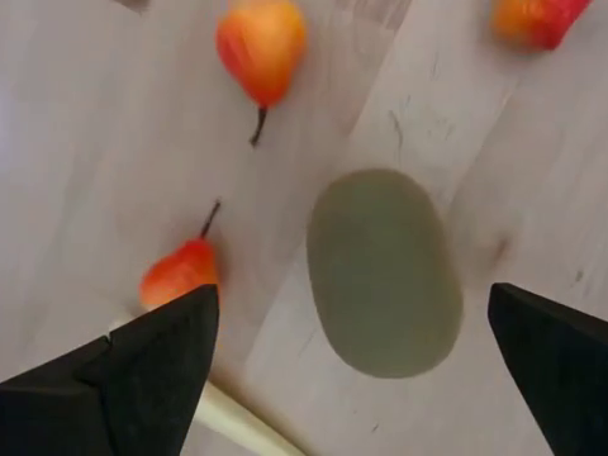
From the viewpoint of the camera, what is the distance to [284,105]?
6.16 inches

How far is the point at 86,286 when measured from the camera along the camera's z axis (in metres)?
0.184

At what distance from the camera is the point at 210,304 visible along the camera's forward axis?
0.328 feet

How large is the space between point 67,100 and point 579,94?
0.196m

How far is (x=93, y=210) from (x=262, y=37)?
10.5cm

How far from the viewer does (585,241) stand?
149 mm

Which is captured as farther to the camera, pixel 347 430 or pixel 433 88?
pixel 347 430

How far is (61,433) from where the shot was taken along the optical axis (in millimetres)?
52

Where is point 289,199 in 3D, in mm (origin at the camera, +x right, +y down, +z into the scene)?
(-6, -11, 163)

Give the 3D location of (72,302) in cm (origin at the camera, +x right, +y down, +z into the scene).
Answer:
(-10.5, 3.4, 18.7)

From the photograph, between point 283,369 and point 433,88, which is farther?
point 283,369

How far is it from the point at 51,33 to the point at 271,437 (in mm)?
192

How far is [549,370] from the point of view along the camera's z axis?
3.21 inches

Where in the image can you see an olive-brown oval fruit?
(384, 274)

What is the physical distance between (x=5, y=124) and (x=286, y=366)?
6.23 inches

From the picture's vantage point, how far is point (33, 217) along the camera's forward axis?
0.182 meters

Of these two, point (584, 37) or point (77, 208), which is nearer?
point (584, 37)

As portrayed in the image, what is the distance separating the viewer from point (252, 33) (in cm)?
12.9
